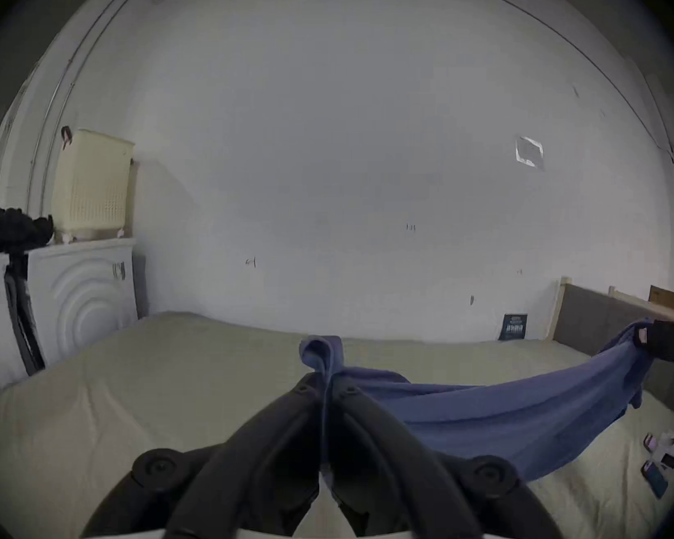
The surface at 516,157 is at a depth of 848 millimeters.
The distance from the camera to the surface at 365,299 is 936 millimeters.
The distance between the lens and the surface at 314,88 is 819 millimeters.
